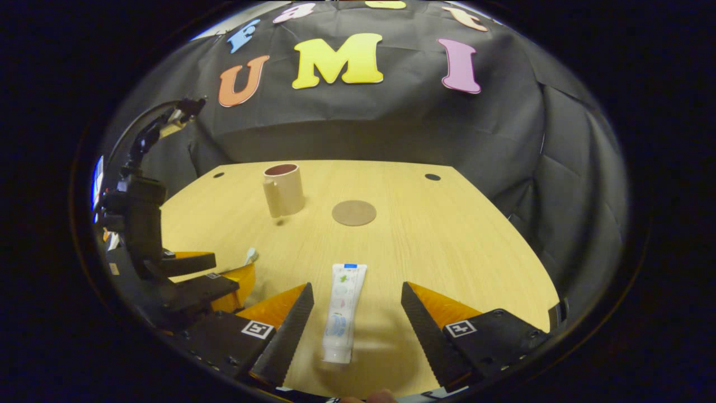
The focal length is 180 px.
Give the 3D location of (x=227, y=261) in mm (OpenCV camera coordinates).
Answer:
(-226, 105, 233)

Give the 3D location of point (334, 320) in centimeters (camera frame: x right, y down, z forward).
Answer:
(-2.9, 14.9, 16.8)

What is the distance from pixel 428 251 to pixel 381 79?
624 millimetres

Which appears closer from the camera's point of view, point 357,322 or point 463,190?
point 357,322

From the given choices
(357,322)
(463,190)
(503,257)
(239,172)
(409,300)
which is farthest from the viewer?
(239,172)

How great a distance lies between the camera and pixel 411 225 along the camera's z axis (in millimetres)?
334

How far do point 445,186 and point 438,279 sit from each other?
353 millimetres

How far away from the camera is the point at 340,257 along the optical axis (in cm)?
26.5

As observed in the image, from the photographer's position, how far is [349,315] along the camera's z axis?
17.4 centimetres

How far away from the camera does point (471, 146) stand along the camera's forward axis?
1.845ft

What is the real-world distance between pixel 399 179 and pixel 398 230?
0.24m

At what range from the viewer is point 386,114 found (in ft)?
1.80

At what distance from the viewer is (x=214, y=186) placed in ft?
1.56

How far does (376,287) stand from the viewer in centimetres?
22.0

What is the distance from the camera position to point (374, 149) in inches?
24.73

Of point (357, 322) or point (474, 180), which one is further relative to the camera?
point (474, 180)

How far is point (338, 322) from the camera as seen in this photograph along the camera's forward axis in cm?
16.6

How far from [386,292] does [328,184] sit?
34.9 cm

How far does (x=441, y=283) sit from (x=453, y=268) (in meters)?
0.04

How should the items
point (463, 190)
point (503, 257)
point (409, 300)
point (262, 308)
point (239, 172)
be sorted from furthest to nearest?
point (239, 172), point (463, 190), point (503, 257), point (409, 300), point (262, 308)

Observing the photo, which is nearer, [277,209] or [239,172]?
[277,209]

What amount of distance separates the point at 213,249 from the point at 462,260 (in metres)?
0.45

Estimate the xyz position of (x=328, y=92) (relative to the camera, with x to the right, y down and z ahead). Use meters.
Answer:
(-0.112, -0.469, 0.518)
